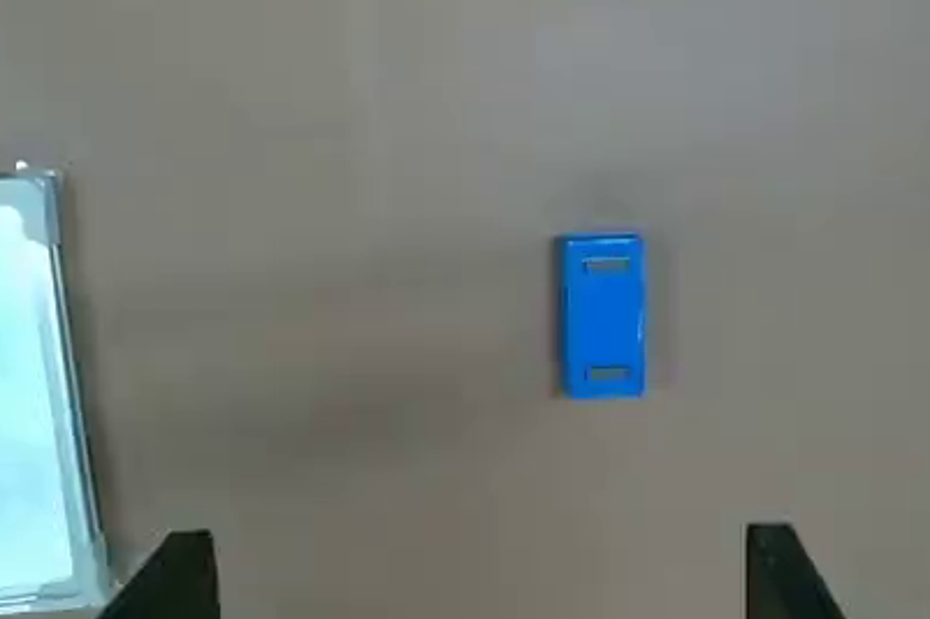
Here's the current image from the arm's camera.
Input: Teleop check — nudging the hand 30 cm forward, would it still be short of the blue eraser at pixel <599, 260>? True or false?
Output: true
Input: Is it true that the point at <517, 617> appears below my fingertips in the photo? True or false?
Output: true
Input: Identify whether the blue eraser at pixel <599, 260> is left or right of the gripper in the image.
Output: right
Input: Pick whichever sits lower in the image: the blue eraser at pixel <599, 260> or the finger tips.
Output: the finger tips
